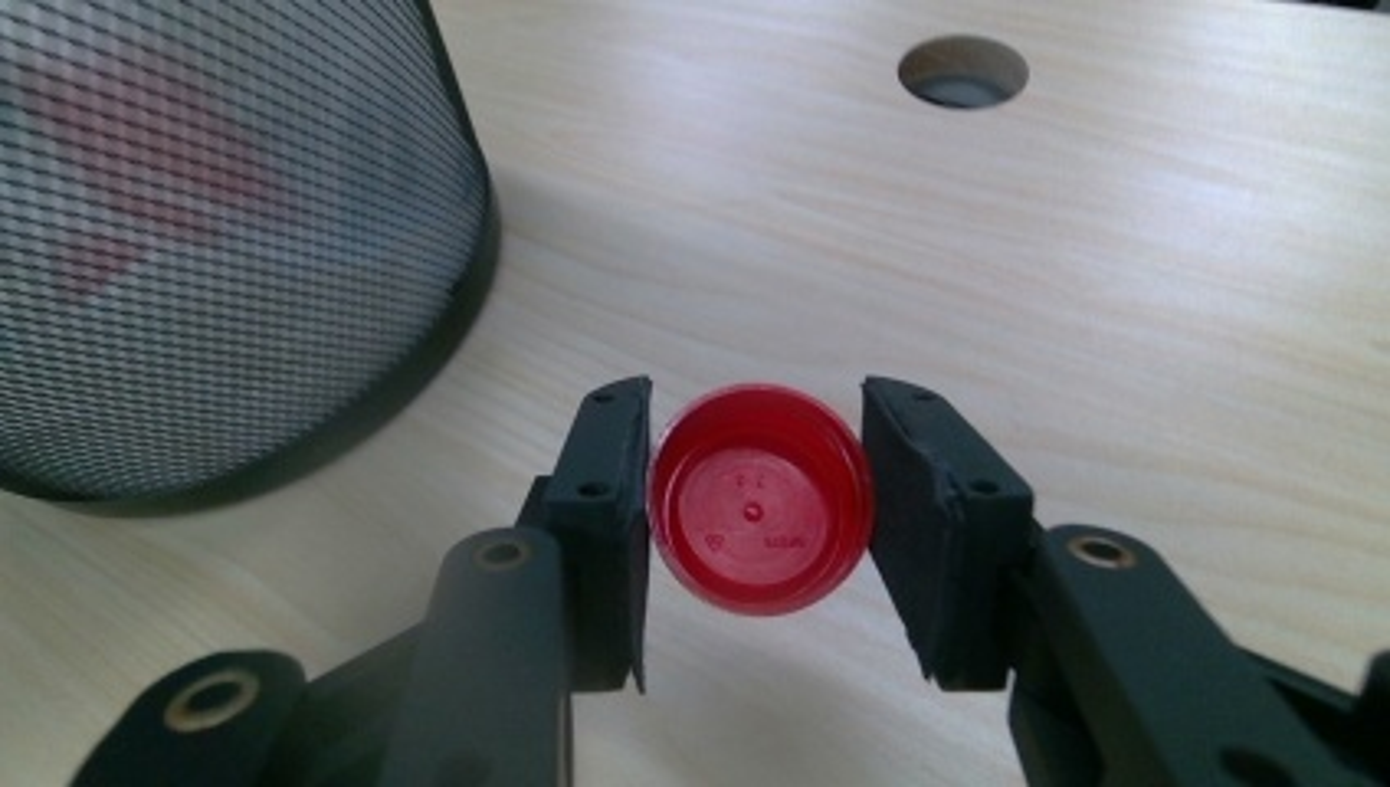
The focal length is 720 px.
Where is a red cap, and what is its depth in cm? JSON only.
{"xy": [758, 496], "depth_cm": 9.6}
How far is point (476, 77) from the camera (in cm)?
32.5
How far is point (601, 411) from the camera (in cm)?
9.3
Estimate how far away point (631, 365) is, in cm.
22.4
